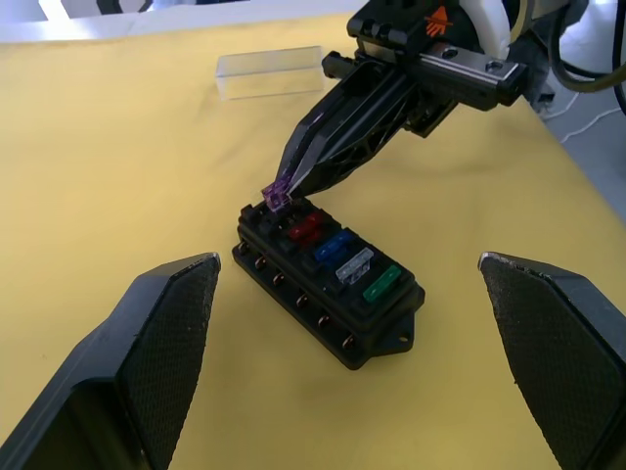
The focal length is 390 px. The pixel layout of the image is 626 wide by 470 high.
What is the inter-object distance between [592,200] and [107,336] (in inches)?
9.43

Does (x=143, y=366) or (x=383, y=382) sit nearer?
(x=143, y=366)

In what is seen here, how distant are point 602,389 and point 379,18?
5.96 inches

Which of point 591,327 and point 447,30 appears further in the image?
point 447,30

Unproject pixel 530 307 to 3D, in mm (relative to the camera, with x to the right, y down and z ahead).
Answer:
(46, 16, 80)

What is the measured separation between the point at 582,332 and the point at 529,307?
0.059 feet

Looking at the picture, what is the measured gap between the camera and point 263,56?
32.3 centimetres

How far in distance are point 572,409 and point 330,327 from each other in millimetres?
103

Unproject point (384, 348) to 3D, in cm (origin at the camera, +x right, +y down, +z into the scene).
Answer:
(3.0, 4.6, 15.5)

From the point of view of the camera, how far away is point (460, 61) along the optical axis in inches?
5.67

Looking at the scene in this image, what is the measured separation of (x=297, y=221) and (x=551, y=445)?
126 millimetres

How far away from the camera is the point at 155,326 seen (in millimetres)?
67

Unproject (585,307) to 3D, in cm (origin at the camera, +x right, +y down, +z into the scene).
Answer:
(4.7, 1.3, 6.5)

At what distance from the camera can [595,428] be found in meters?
0.062

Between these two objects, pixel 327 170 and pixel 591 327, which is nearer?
pixel 591 327

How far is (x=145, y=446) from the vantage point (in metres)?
0.064

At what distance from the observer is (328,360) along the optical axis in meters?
0.164

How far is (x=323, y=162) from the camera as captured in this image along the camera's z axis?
148 millimetres

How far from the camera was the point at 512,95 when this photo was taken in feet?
0.437

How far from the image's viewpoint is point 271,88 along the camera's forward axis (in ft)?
1.018

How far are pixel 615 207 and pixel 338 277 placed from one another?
0.566 feet
